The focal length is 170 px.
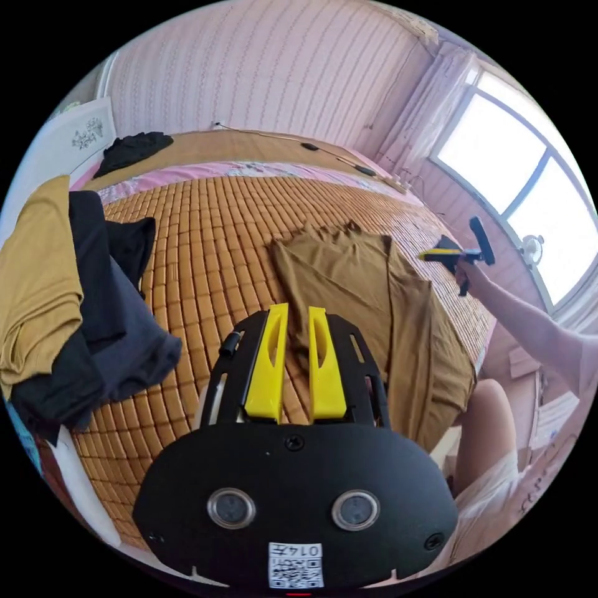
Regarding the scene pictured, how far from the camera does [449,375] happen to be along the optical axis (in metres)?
0.285

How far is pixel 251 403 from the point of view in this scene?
61 mm

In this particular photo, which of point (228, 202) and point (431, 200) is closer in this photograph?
point (228, 202)

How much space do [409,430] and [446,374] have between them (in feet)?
0.535

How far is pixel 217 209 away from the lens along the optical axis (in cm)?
32.8

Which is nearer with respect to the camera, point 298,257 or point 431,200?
point 298,257

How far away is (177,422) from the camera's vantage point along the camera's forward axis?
5.64 inches

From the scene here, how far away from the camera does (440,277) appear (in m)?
0.480

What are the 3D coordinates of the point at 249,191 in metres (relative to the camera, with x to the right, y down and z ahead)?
(-0.141, -0.302, 0.400)

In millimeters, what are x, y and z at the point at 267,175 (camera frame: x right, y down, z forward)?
(-114, -423, 477)

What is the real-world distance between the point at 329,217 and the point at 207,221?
29.9 cm

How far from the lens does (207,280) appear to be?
24.3cm

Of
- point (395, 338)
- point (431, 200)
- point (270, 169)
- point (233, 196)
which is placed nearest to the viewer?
point (395, 338)

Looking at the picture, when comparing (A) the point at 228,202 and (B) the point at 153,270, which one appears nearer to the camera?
(B) the point at 153,270

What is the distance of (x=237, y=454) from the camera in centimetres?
4.0

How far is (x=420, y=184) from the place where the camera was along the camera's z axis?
1.234 m

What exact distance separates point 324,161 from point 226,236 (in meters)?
0.814

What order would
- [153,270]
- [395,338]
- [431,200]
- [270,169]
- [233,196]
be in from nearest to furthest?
[153,270], [395,338], [233,196], [270,169], [431,200]

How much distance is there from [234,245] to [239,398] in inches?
11.22

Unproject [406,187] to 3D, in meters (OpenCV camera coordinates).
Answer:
(0.683, -0.766, 0.879)

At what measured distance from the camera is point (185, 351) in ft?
0.615

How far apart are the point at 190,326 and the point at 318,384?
206 mm
